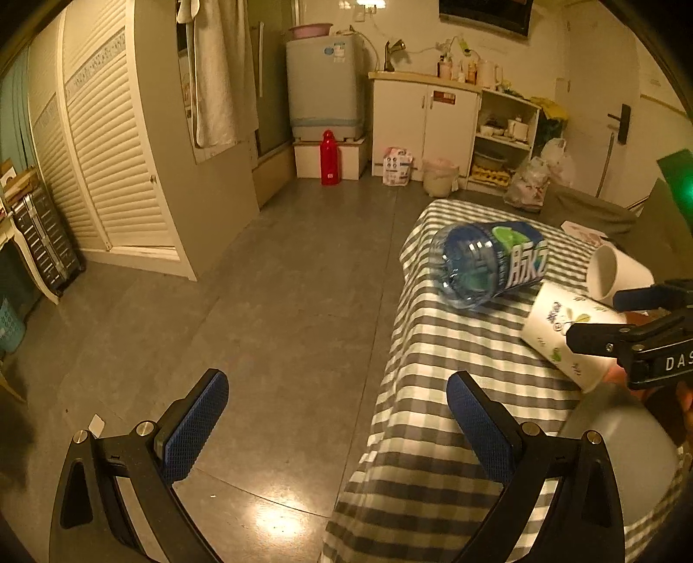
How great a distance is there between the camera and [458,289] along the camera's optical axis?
8.00 inches

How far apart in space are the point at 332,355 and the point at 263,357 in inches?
8.13

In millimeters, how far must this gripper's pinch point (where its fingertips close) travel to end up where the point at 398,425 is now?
62

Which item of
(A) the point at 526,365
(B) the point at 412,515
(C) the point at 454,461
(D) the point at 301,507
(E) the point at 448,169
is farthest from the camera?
(E) the point at 448,169

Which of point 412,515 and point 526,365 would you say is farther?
point 526,365

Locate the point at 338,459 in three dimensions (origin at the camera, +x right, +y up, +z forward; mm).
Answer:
(6, -392, 558)

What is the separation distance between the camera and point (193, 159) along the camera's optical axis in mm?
831

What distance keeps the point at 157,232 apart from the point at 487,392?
4.033 ft

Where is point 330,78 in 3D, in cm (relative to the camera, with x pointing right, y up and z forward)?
(-3.5, 136.7, 125.8)

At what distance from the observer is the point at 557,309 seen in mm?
142

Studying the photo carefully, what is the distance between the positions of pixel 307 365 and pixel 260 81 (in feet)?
4.878

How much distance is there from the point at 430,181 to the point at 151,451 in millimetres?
1744

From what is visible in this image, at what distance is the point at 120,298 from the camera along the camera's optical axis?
38.11 inches

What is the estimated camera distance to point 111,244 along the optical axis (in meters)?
1.120

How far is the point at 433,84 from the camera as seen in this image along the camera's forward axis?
1214 mm

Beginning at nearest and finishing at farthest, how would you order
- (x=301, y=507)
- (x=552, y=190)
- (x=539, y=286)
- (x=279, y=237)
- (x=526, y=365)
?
(x=526, y=365), (x=539, y=286), (x=301, y=507), (x=279, y=237), (x=552, y=190)

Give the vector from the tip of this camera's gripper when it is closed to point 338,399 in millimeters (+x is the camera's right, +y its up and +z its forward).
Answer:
(6, -240, 543)

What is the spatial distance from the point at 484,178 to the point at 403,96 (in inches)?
32.03

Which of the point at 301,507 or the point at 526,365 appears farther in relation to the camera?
the point at 301,507

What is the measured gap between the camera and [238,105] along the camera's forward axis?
91.1 centimetres

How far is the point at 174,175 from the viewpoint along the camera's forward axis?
2.513ft

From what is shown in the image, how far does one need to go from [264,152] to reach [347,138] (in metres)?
0.561

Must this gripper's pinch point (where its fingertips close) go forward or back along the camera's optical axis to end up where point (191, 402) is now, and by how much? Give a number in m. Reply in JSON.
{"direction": "back", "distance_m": 0.052}

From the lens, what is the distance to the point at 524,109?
122.1 cm

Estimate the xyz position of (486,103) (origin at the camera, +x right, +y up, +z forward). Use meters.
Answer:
(1.087, 1.400, 1.321)

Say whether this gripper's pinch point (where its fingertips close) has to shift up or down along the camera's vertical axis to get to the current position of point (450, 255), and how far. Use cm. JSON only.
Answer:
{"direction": "up", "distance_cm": 6.7}

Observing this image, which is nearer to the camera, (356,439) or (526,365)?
(526,365)
